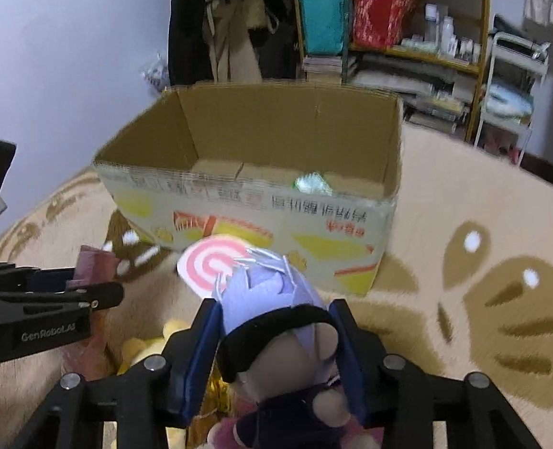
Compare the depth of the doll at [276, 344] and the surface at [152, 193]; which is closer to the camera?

doll at [276, 344]

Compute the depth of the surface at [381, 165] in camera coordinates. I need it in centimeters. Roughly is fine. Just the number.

29

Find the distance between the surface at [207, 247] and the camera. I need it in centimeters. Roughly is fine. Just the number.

22

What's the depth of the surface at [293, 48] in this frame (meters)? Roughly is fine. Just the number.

1.09

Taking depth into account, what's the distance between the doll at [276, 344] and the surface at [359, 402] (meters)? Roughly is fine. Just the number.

0.03

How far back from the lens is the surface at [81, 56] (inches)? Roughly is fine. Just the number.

34

